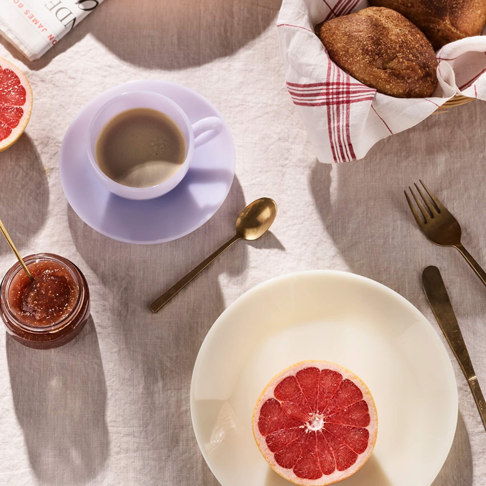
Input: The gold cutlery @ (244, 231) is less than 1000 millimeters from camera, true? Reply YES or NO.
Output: YES
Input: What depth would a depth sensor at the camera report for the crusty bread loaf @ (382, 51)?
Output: 594 millimeters
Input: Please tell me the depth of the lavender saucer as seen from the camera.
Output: 628 millimeters
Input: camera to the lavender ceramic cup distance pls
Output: 612 millimeters
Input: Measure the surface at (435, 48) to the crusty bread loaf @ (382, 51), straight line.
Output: 62 millimeters
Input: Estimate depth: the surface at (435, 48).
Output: 629 millimeters
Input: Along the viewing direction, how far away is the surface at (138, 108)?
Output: 620 millimeters
